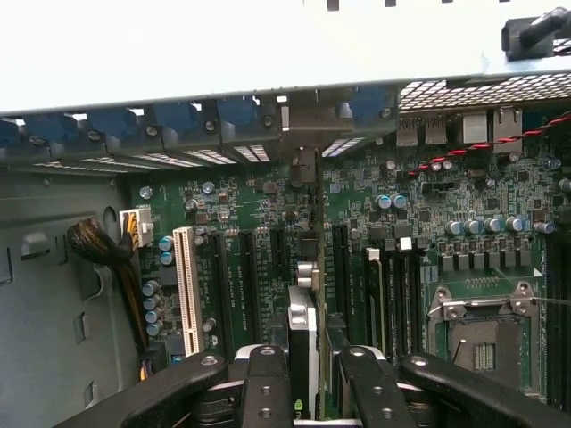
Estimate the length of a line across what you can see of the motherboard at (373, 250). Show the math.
Physical span: about 26.6 cm
Edge pixels: (154, 229), (545, 268)
Span in the image = sqrt((545 - 154)^2 + (268 - 229)^2) = 393 px
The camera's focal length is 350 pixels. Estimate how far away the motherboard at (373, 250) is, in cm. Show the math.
Depth = focal length * physical span / span in the image = 350 * 26.6 / 393 = 23.7 cm
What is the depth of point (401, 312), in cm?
23.6
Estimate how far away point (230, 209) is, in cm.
23.3
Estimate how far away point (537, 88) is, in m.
0.164
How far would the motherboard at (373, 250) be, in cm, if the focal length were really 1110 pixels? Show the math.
Depth = focal length * physical span / span in the image = 1110 * 26.6 / 393 = 75.1 cm
